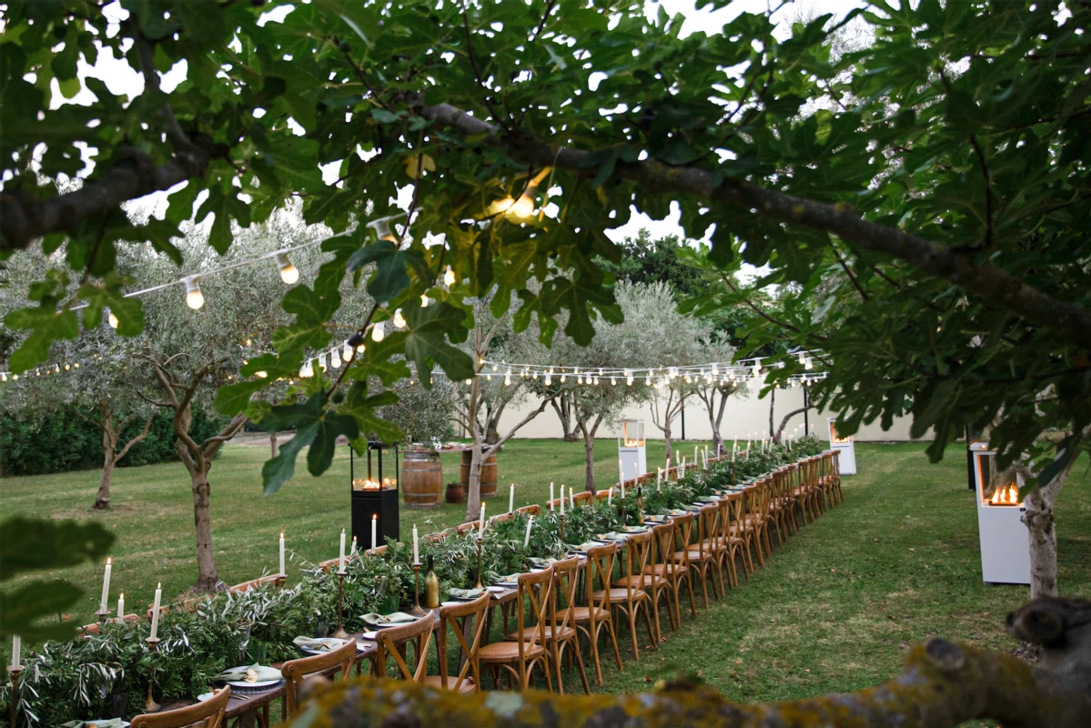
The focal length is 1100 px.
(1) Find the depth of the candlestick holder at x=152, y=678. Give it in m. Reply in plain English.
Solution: The camera is separated from the candlestick holder at x=152, y=678 by 4.96 m.
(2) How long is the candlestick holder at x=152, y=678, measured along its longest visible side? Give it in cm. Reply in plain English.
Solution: The overall length of the candlestick holder at x=152, y=678 works out to 33 cm.
